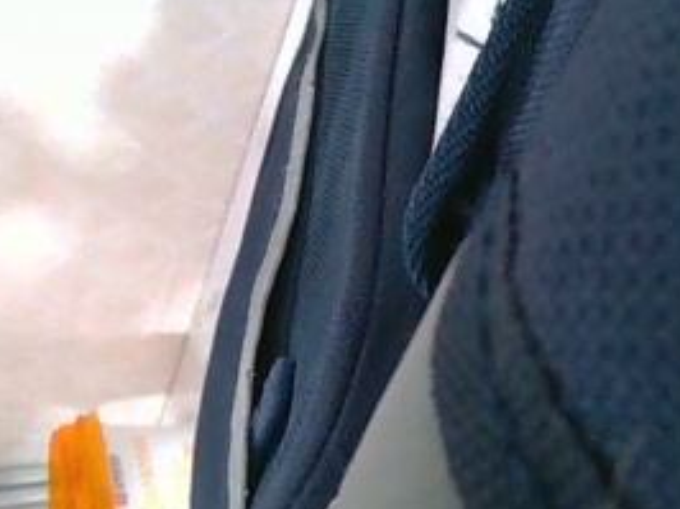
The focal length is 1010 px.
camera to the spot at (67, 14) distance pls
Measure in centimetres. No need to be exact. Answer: 51 cm
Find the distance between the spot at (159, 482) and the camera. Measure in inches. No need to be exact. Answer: 24 in
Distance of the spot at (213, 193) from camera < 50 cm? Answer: Nope
